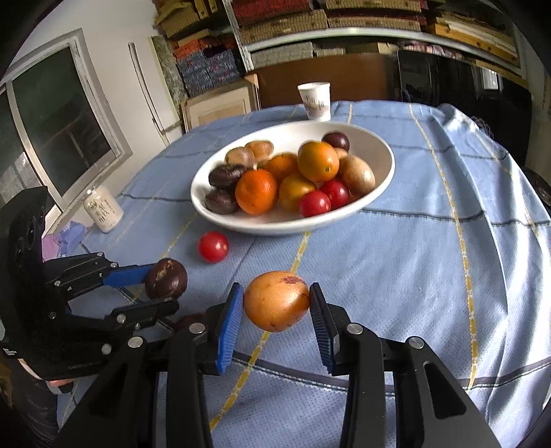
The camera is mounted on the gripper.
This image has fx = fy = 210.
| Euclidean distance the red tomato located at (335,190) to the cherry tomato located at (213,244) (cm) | 12.2 |
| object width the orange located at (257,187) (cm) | 4.3 |
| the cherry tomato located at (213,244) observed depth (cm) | 19.0 |
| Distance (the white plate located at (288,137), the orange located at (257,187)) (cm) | 18.5 |
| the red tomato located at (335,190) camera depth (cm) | 18.2 |
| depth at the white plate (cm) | 33.4 |
